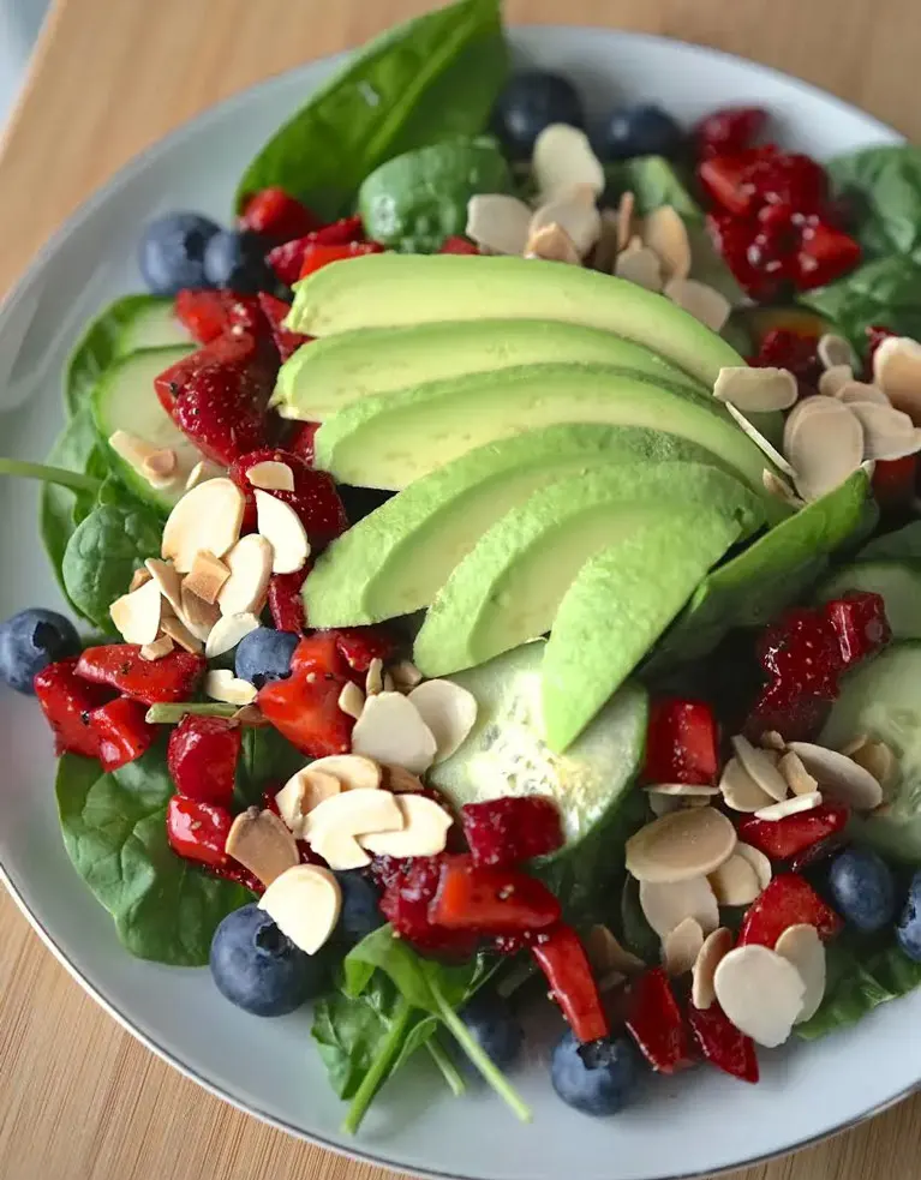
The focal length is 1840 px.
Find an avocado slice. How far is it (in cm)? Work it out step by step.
Pixel: (516, 408)
Edges: (318, 430), (725, 412)
Size in the image = √((725 − 318)² + (430 − 412)²) = 407 px
Actual size ≈ 6.9 cm
Depth = focal length × actual size / size in the image = 1840 × 6.9 / 407 = 31.2 cm
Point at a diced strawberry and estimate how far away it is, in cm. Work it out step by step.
Pixel: (143, 672)
Edges: (77, 663), (199, 681)
Size in the image = √((199 − 77)² + (681 − 663)²) = 123 px
Actual size ≈ 2.1 cm
Depth = focal length × actual size / size in the image = 1840 × 2.1 / 123 = 31.4 cm
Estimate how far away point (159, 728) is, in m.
0.319
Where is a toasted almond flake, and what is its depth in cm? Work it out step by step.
Pixel: (759, 993)
Edges: (734, 948), (785, 1040)
Size in the image = √((785 − 734)² + (1040 − 948)²) = 105 px
Actual size ≈ 1.7 cm
Depth = focal length × actual size / size in the image = 1840 × 1.7 / 105 = 29.8 cm
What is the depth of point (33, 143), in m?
0.402
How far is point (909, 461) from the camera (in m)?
0.335
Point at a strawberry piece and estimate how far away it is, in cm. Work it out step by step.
Pixel: (490, 899)
Edges: (436, 892), (560, 910)
Size in the image = √((560 − 436)² + (910 − 892)²) = 125 px
Actual size ≈ 2.0 cm
Depth = focal length × actual size / size in the image = 1840 × 2.0 / 125 = 29.4 cm
